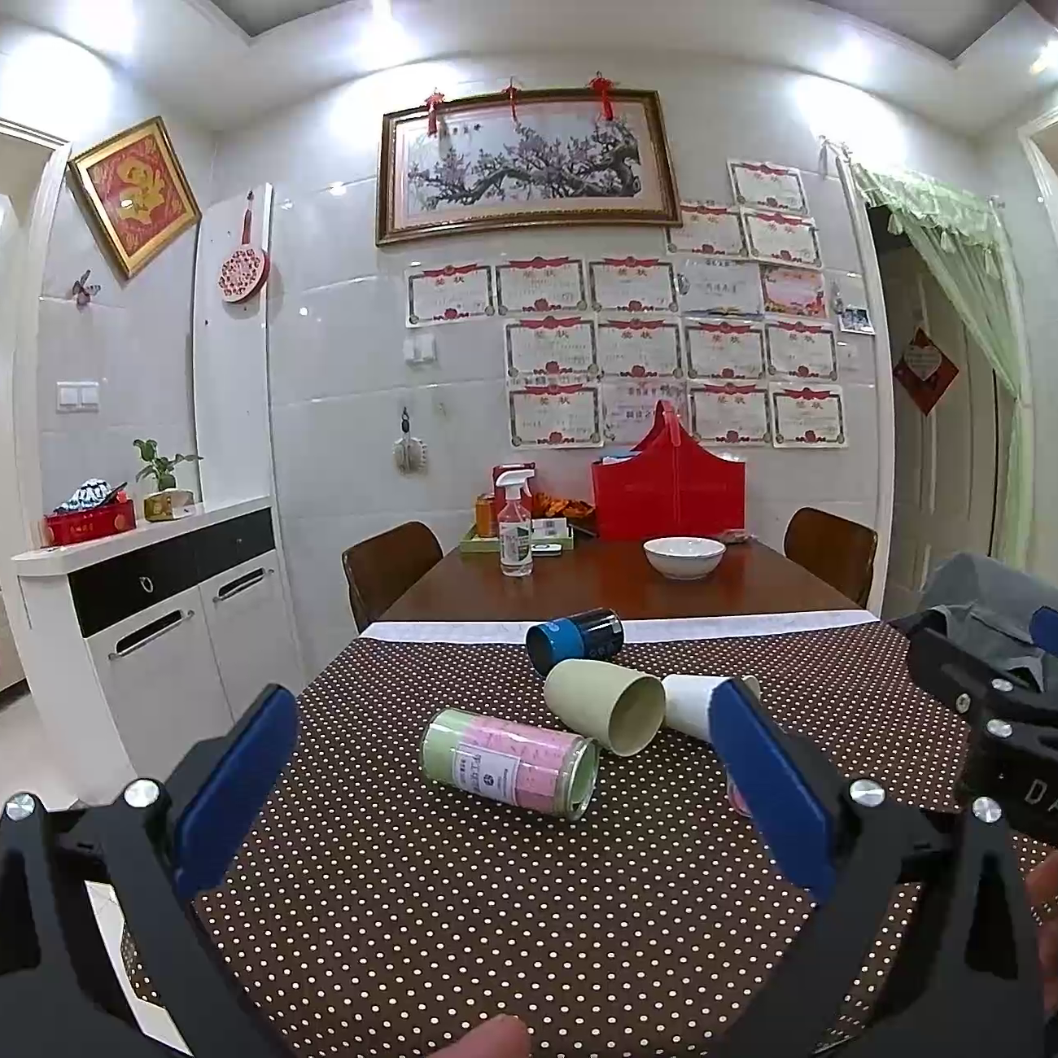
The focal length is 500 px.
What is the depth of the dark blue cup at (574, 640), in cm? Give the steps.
True size ≈ 12.4 cm
Edges: (528, 653), (623, 628)
Size in the image = √((623 − 528)² + (653 − 628)²) = 98 px
Distance from the camera = focal length × true size / size in the image = 500 × 12.4 / 98 = 63.3 cm
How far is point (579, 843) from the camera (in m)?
0.33
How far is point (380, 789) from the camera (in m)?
0.40
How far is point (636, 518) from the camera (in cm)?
132.4
